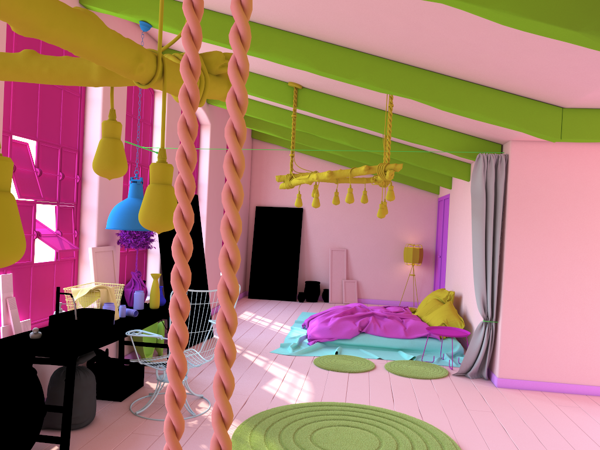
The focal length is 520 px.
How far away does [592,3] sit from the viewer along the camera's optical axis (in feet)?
8.26

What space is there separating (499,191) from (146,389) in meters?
4.60

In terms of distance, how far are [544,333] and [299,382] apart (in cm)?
292

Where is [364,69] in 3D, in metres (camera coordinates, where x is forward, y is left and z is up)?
(4.66, -0.58, 1.45)

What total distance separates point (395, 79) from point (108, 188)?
330 cm

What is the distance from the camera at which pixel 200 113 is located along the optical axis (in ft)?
29.6

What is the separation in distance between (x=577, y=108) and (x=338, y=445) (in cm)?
347

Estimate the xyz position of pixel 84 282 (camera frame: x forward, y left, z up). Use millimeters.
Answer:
(5580, 2313, -555)

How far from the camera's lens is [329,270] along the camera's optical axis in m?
12.5

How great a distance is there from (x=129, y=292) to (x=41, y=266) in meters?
1.02

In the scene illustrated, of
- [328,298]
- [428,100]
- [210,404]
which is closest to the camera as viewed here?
[428,100]

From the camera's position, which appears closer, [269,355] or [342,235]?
[269,355]

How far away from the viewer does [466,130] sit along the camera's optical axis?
20.8ft

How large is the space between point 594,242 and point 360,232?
6.63 metres

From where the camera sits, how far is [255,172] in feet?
41.5

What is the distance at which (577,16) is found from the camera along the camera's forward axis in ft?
8.29

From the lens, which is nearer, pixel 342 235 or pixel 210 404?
pixel 210 404

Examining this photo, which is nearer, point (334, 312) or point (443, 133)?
point (443, 133)

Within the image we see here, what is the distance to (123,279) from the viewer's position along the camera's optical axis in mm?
6698

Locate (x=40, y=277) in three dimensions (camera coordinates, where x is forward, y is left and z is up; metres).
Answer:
(4.98, 2.48, -0.44)

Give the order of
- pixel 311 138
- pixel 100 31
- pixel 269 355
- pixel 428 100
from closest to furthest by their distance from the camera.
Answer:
pixel 100 31 < pixel 428 100 < pixel 269 355 < pixel 311 138

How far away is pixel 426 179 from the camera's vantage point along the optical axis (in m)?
10.3

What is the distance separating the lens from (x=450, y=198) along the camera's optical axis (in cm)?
1038
